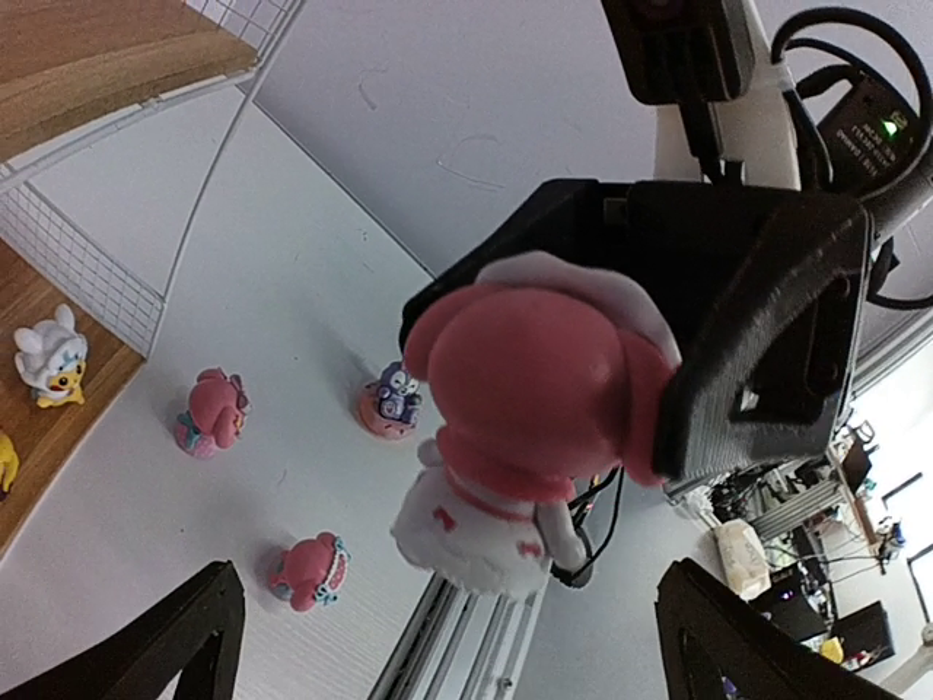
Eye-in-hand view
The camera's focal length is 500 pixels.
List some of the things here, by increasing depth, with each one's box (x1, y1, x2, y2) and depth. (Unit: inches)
1. pink figurine: [392, 252, 679, 599]; 2.9 in
2. yellow toy: [15, 305, 87, 408]; 8.4 in
3. pink figurine: [268, 532, 351, 612]; 10.7 in
4. pink figurine: [175, 368, 249, 459]; 11.7 in

